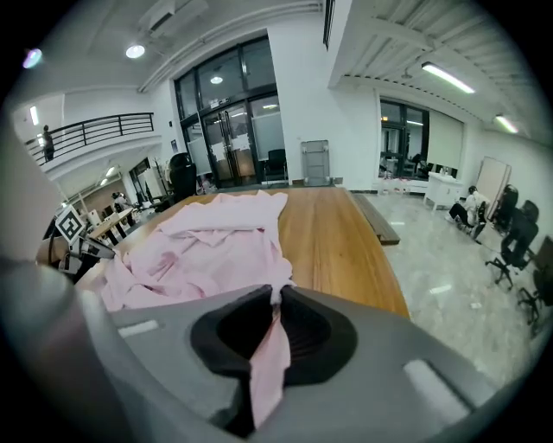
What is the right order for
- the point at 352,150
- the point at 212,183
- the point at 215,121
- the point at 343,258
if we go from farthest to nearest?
the point at 212,183 → the point at 215,121 → the point at 352,150 → the point at 343,258

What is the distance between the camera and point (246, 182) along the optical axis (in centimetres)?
415.0

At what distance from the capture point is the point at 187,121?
326.9 centimetres

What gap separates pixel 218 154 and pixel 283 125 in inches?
92.00

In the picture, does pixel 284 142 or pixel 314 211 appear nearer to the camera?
pixel 314 211

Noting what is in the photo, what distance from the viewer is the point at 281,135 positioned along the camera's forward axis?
3201 millimetres

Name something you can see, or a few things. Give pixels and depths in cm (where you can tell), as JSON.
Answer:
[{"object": "pink cloth", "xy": [207, 241], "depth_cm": 29.8}, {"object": "garment", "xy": [272, 345]}]

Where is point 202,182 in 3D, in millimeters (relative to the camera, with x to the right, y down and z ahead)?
(-2519, -1318, 3939)

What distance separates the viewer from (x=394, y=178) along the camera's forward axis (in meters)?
2.713

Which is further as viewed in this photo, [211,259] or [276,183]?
[276,183]

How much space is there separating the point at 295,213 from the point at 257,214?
117 millimetres

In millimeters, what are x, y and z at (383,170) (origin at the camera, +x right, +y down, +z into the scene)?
(2981, -1448, 2943)

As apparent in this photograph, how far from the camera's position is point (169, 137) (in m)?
3.358

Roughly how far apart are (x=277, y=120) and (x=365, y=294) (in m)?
4.050

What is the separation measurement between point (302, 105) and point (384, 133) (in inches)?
90.31

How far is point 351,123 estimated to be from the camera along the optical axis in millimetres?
2382

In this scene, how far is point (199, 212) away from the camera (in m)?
0.479

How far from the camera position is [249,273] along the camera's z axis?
0.667 ft
